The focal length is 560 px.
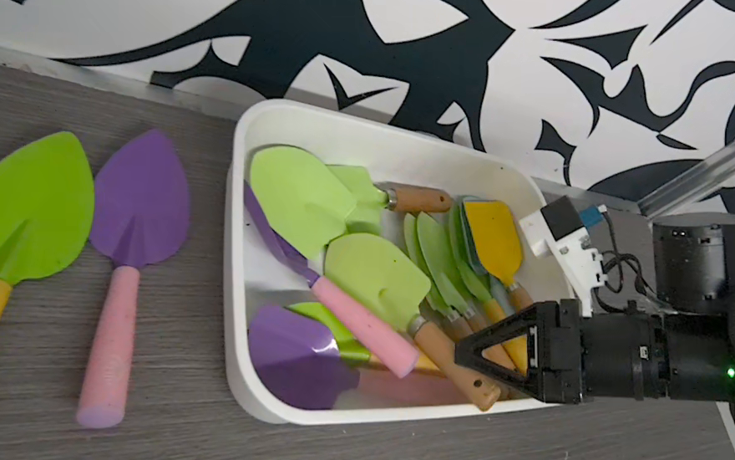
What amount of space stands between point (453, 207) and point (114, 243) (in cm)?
33.3

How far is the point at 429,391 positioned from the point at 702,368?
0.714 ft

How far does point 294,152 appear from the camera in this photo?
49.6 cm

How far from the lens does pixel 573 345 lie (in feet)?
1.278

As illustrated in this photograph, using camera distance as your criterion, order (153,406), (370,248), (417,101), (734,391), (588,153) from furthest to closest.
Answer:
(588,153) → (417,101) → (370,248) → (153,406) → (734,391)

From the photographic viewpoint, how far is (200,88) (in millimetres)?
556

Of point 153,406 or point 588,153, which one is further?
point 588,153

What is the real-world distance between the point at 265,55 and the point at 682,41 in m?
0.463

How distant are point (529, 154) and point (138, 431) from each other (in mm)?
562

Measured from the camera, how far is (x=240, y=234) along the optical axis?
41.0 centimetres

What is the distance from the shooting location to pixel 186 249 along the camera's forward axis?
0.466m

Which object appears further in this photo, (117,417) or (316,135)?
(316,135)

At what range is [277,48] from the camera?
529mm

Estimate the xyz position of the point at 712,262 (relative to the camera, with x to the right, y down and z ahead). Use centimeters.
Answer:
(22.4, 1.9, 34.1)

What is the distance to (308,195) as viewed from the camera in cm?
50.0

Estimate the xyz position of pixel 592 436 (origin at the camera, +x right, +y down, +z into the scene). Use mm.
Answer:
(250, 210, 603)

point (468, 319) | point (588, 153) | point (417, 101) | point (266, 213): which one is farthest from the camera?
point (588, 153)

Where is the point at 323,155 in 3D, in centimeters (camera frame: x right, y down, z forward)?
(-3.9, -6.9, 54.6)

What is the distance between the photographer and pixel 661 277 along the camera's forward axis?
367 mm

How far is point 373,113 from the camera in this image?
0.632m

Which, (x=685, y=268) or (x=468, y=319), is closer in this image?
(x=685, y=268)

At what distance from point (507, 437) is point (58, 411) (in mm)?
377
